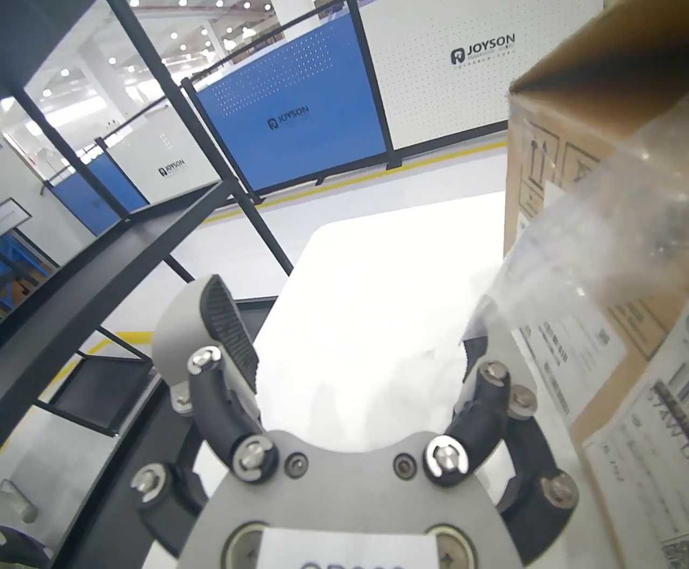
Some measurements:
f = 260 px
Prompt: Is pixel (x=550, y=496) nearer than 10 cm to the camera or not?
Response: yes

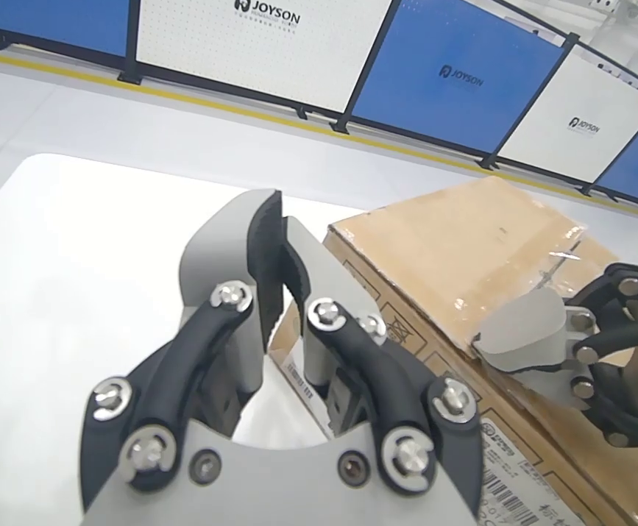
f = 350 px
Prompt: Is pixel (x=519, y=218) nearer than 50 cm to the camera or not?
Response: yes

